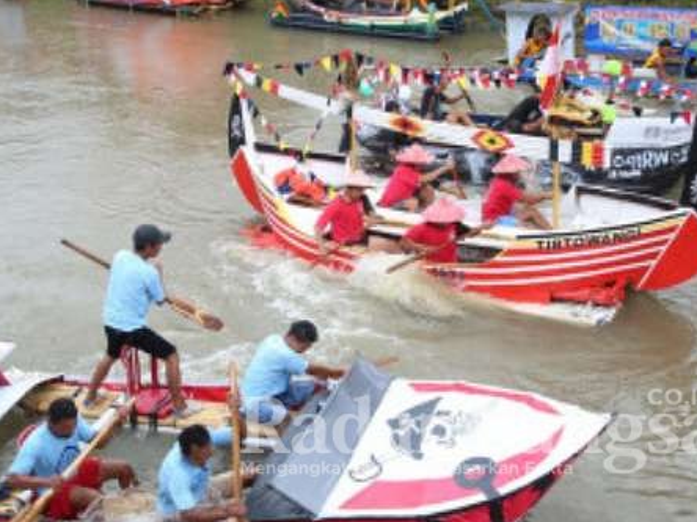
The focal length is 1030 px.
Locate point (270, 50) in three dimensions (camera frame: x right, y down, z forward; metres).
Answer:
(-1.61, -4.36, 21.21)

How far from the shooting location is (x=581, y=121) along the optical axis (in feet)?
43.6

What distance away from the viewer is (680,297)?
34.9 feet

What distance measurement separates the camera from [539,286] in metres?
9.98

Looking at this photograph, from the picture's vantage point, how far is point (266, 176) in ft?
39.2

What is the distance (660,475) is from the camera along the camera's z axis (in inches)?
301

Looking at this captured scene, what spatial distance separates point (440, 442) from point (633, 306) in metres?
4.82

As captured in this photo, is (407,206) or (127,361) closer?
(127,361)

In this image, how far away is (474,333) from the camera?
9779 mm

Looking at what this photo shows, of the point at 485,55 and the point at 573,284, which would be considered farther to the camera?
the point at 485,55

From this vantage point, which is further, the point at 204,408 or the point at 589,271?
the point at 589,271

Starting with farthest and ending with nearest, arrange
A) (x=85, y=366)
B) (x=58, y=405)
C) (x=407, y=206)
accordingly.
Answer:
(x=407, y=206) > (x=85, y=366) > (x=58, y=405)

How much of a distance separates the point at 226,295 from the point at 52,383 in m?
2.81

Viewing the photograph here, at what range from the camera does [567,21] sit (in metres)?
14.6

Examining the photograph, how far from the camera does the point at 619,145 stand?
12.5m

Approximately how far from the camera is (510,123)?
42.1 feet

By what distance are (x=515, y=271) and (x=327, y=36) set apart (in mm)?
13524

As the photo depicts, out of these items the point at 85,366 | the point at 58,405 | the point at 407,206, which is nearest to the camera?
the point at 58,405

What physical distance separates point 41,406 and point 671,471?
15.5 ft

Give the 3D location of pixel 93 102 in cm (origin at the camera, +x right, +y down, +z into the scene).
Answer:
(-441, -274, 1756)

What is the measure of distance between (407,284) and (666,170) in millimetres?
4475

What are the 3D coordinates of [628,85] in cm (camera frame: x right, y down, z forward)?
(310, -195, 1148)

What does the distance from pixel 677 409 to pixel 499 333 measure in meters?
1.84
